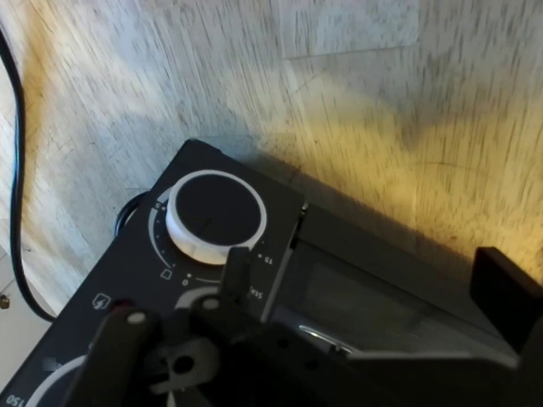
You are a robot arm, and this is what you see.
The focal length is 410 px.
The spot at pixel 92,20 is more remote from the camera than the bottom knob at 216,214 by 5 cm.
The distance between the lens and the spot at pixel 490,372 is 9 cm.
Comparing how far the spot at pixel 20,91 and the spot at pixel 268,289 are from the camera, the nearer is the spot at pixel 268,289.
The depth of the spot at pixel 18,337 is 141 cm.
The range from the camera to the spot at pixel 236,103 is 23 cm.
The spot at pixel 280,363 sits 8 cm from the camera.
